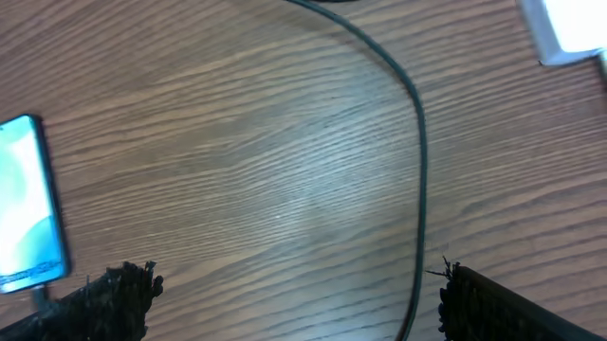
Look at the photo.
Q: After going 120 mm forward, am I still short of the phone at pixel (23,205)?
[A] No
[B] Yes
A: [B]
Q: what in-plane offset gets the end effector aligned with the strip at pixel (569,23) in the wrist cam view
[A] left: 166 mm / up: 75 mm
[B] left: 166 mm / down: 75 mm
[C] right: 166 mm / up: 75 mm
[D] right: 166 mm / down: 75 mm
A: [C]
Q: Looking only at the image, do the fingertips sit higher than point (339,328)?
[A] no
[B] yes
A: [B]
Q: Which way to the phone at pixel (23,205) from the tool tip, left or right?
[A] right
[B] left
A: [B]
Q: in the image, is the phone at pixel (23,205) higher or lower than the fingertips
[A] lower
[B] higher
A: [B]
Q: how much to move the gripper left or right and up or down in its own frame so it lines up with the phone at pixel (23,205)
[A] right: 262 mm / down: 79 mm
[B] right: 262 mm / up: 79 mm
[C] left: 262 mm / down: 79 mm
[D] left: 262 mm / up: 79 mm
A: [C]
